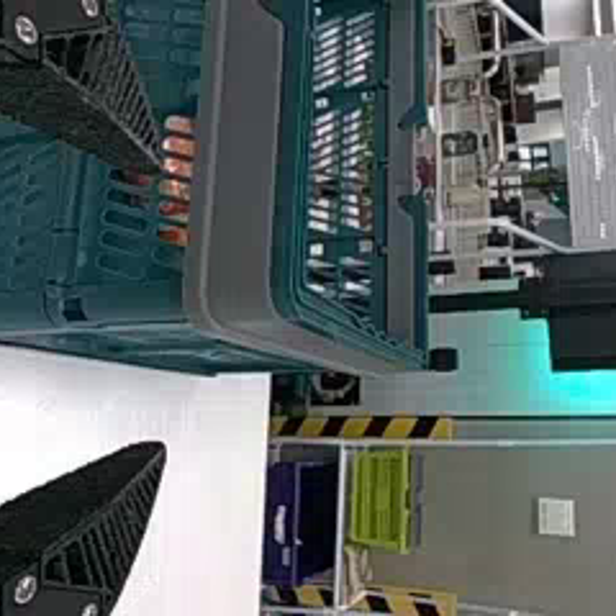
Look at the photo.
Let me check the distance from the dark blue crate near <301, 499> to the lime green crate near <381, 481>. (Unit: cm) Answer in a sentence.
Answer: The vector from the dark blue crate near <301, 499> to the lime green crate near <381, 481> has a length of 27.7 cm.
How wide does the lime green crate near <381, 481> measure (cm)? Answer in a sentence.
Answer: The physical width of the lime green crate near <381, 481> comes out to 19.4 cm.
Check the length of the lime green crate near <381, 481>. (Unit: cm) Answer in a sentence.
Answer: The overall length of the lime green crate near <381, 481> works out to 30.6 cm.
